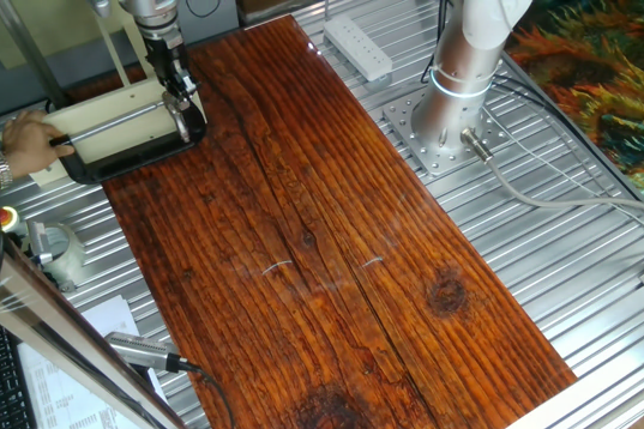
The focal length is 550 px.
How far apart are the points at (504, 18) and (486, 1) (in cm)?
5.8
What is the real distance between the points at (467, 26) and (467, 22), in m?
0.013
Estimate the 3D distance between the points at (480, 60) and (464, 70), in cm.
3.5
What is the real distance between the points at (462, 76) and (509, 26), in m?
0.129
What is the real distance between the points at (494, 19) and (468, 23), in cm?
4.3
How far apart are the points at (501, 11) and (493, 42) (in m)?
0.074
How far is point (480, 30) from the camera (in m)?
0.955
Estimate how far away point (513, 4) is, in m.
0.914
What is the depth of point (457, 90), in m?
1.095
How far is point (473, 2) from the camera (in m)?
0.904
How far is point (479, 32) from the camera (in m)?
0.961
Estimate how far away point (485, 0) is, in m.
0.897
